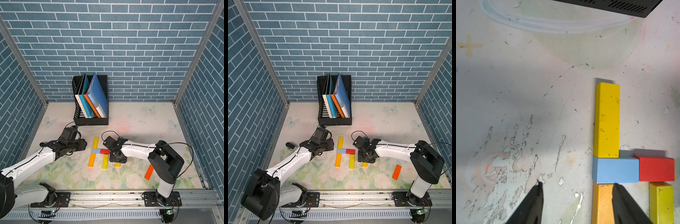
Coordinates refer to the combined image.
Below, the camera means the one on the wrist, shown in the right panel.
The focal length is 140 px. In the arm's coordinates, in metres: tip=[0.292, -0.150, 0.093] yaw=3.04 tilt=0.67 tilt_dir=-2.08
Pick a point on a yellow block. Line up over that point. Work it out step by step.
Yellow block: pixel (607, 120)
Spot straight below the gripper: (558, 157)
Error right in the image ≈ 0.059 m
Error up in the image ≈ 0.041 m
Image right, in the arm's axes = (cos(yaw), sin(yaw)) = (cos(3.04), sin(3.04)) = (-0.995, 0.101)
Image up, in the arm's axes = (-sin(yaw), cos(yaw)) = (-0.101, -0.995)
Move = error right × image right + error up × image up = 0.059 × (-0.995, 0.101) + 0.041 × (-0.101, -0.995) = (-0.063, -0.035) m
New position = tip + move = (0.292, -0.150) + (-0.063, -0.035) = (0.229, -0.185) m
Distance to move = √((-0.063)² + (-0.035)²) = 0.072 m
Lined up already (within 0.02 m)? 0.072 ≥ 0.02, so no
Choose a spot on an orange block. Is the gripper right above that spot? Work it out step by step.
Orange block: pixel (601, 203)
Spot straight below the gripper: (558, 157)
Error right in the image ≈ 0.050 m
Error up in the image ≈ -0.051 m
Image right, in the arm's axes = (cos(yaw), sin(yaw)) = (cos(3.04), sin(3.04)) = (-0.995, 0.101)
Image up, in the arm's axes = (-sin(yaw), cos(yaw)) = (-0.101, -0.995)
Move = error right × image right + error up × image up = 0.050 × (-0.995, 0.101) + (-0.051) × (-0.101, -0.995) = (-0.045, 0.056) m
New position = tip + move = (0.292, -0.150) + (-0.045, 0.056) = (0.247, -0.094) m
Distance to move = √((-0.045)² + 0.056²) = 0.072 m
Lined up (within 0.02 m)? 0.072 ≥ 0.02, so no
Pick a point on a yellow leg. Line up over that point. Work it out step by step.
Yellow leg: pixel (660, 201)
Spot straight below the gripper: (558, 157)
Error right in the image ≈ 0.137 m
Error up in the image ≈ -0.059 m
Image right, in the arm's axes = (cos(yaw), sin(yaw)) = (cos(3.04), sin(3.04)) = (-0.995, 0.101)
Image up, in the arm's axes = (-sin(yaw), cos(yaw)) = (-0.101, -0.995)
Move = error right × image right + error up × image up = 0.137 × (-0.995, 0.101) + (-0.059) × (-0.101, -0.995) = (-0.130, 0.073) m
New position = tip + move = (0.292, -0.150) + (-0.130, 0.073) = (0.162, -0.077) m
Distance to move = √((-0.130)² + 0.073²) = 0.149 m
Lined up already (within 0.02 m)? 0.149 ≥ 0.02, so no
